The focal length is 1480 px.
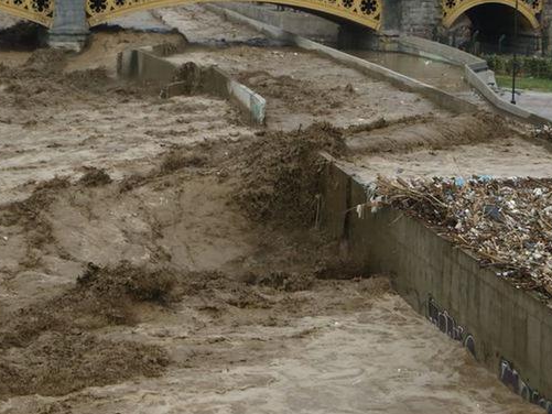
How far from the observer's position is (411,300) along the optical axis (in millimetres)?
29850

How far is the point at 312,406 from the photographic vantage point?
78.5 feet

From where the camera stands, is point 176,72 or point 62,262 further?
point 176,72

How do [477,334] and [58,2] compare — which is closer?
[477,334]

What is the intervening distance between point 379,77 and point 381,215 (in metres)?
27.8

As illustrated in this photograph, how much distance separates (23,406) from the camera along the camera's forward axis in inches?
908

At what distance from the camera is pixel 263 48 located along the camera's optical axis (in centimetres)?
7422

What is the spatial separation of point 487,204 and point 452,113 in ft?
58.4

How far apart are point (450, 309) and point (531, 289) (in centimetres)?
350

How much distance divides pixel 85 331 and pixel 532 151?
15.6 metres

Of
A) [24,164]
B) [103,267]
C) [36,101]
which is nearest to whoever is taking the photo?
[103,267]

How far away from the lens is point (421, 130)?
40.5m

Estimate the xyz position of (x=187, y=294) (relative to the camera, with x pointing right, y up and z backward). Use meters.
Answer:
(-1.81, -1.80, -30.44)

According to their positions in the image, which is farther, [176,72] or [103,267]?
[176,72]

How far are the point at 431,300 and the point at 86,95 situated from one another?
1309 inches

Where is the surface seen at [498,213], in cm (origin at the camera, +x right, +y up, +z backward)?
(417, -11, -2800)

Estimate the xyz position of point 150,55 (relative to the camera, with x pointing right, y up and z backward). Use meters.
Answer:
(-5.40, 6.52, -63.60)

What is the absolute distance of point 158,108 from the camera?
54.0m

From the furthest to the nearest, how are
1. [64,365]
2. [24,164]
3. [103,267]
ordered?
[24,164]
[103,267]
[64,365]

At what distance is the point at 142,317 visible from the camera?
28.8m

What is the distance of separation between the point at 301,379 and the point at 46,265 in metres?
8.77

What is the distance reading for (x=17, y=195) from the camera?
38.3 m

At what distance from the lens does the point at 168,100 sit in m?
55.4
